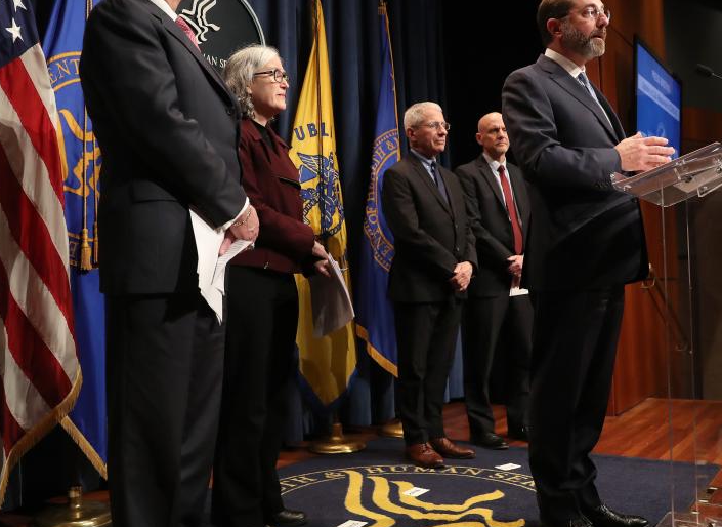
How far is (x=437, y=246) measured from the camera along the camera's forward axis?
137 inches

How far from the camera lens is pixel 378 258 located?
411 cm

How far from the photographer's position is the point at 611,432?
408cm

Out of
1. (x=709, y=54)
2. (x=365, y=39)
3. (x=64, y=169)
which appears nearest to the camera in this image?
(x=64, y=169)

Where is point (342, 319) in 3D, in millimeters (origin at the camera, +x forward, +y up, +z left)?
(2705, -202, 66)

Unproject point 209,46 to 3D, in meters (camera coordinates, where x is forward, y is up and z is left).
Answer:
(3.53, 1.03, 0.72)

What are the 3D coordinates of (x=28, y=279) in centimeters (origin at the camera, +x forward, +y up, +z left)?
(227, -5, 100)

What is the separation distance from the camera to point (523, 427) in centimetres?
384

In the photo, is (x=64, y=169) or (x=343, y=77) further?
(x=343, y=77)

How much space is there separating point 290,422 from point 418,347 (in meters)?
0.82

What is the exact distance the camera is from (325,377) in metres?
3.86

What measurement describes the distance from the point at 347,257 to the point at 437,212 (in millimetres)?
754

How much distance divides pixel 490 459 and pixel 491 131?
1.71 meters

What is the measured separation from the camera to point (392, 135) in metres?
4.25

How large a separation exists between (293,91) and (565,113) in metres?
2.10

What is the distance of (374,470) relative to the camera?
3238mm

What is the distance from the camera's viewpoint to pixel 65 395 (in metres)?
2.31

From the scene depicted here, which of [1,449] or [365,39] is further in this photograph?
[365,39]

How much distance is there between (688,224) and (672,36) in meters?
5.79

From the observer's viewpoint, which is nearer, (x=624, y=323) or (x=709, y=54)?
(x=624, y=323)

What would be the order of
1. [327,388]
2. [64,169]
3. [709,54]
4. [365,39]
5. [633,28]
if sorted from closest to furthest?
1. [64,169]
2. [327,388]
3. [365,39]
4. [633,28]
5. [709,54]

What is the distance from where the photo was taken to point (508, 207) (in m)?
3.98

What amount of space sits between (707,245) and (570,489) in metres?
0.81
